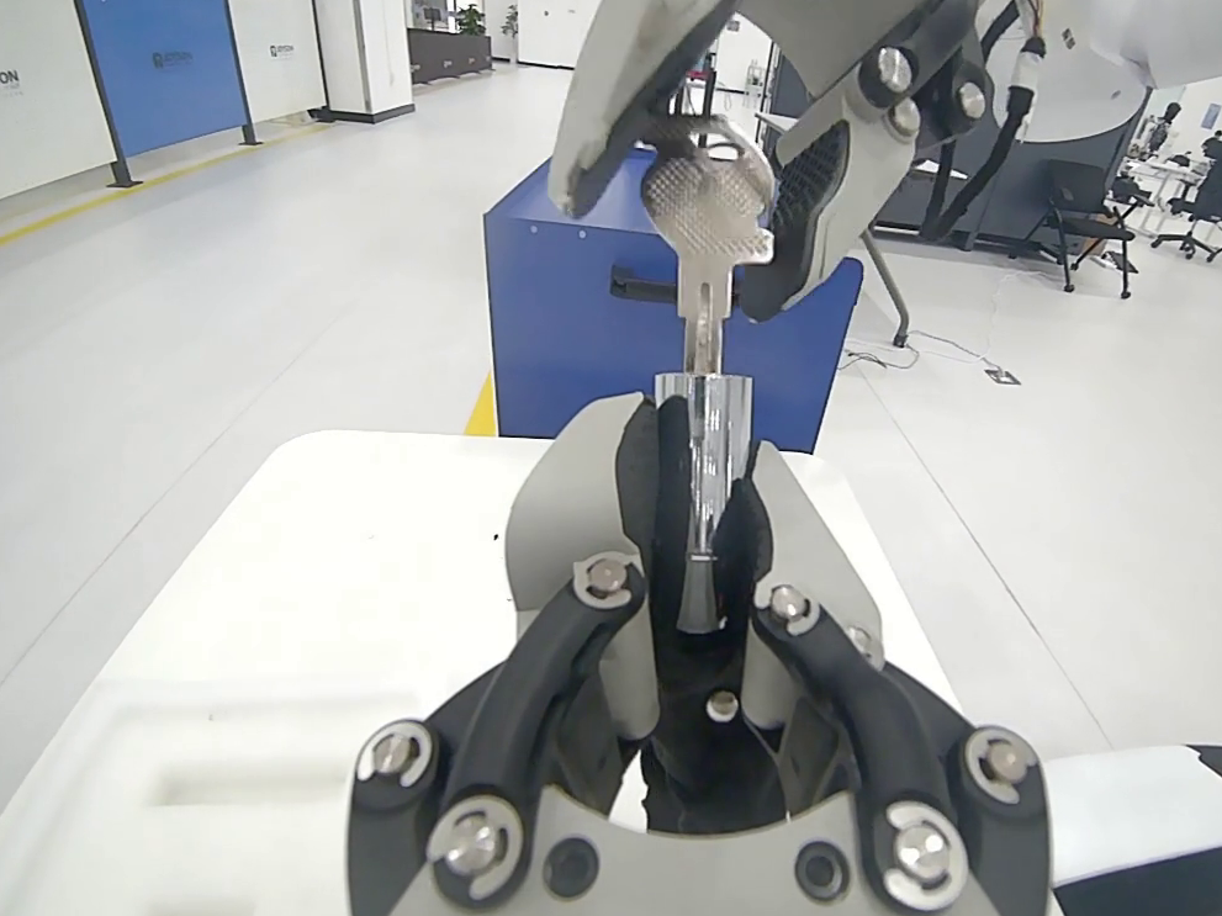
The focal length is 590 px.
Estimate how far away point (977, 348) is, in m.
2.80
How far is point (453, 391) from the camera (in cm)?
184.9
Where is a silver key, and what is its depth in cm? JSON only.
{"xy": [710, 197], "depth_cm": 11.3}
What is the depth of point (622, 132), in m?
0.10
